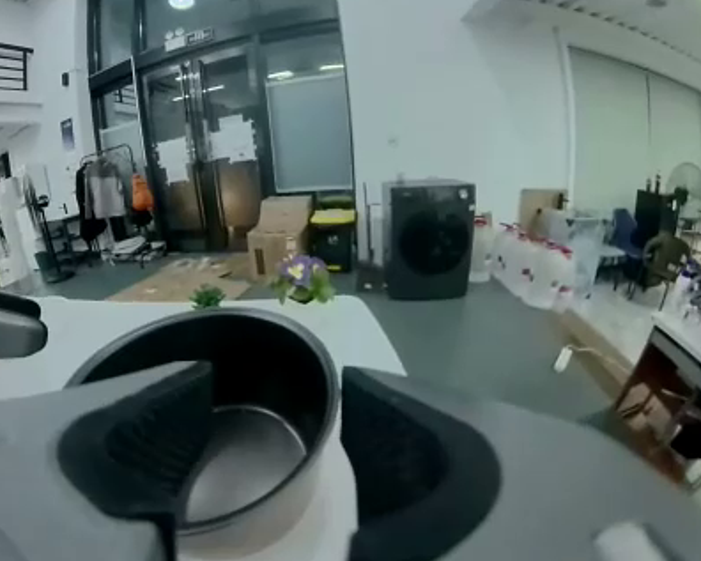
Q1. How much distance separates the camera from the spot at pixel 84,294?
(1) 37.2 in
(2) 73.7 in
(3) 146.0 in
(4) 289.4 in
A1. 2

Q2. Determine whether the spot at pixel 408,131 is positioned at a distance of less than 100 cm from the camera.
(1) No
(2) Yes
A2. 1

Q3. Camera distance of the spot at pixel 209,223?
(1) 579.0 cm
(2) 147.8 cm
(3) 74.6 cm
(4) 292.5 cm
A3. 4

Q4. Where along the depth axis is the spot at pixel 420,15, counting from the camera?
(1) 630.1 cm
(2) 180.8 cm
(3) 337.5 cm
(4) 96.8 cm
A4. 2

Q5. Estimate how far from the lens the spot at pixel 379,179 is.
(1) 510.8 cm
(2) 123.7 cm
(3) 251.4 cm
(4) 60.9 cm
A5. 3

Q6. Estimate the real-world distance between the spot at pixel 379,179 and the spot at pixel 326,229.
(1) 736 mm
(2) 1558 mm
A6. 1

